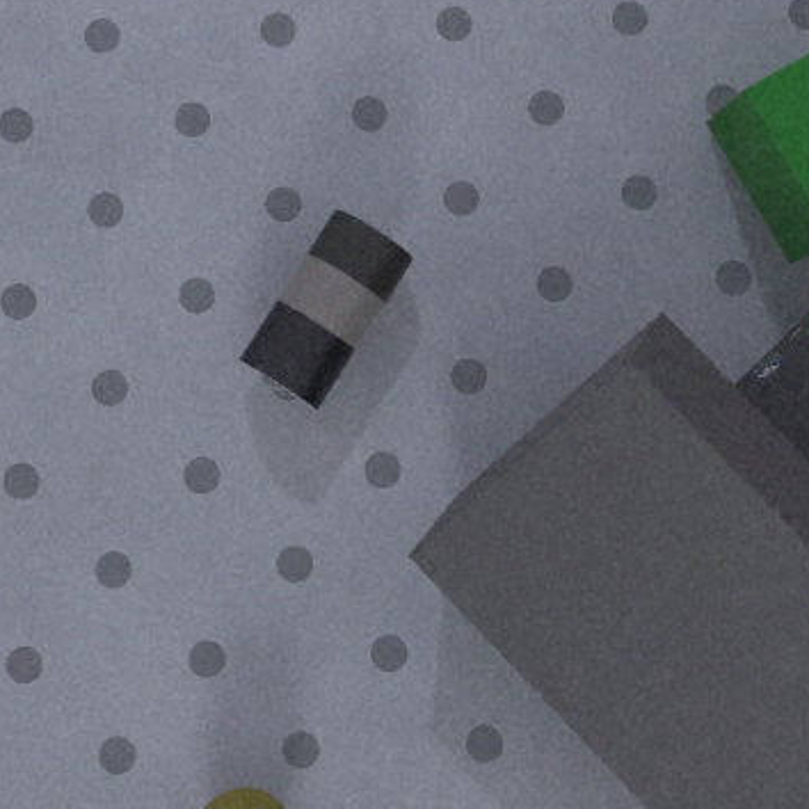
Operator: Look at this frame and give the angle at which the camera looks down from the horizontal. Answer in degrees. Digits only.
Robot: 86
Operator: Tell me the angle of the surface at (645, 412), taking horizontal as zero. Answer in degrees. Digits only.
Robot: 29
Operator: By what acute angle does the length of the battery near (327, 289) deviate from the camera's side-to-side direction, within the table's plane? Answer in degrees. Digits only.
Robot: 58
